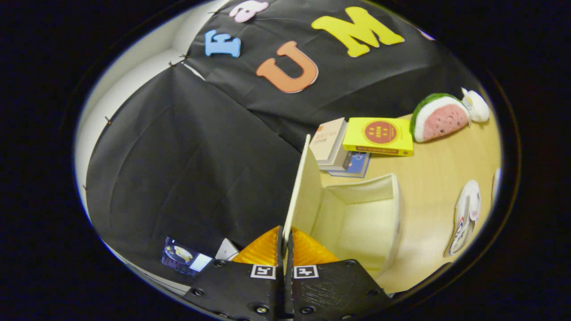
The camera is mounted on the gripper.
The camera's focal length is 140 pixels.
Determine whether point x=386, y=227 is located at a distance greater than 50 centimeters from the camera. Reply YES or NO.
NO
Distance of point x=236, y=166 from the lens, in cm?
roughly 81.8 centimeters
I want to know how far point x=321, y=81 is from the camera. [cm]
roughly 59.5 centimeters
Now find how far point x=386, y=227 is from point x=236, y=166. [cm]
roughly 80.9 centimeters
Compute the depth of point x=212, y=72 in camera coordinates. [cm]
roughly 69.3 centimeters
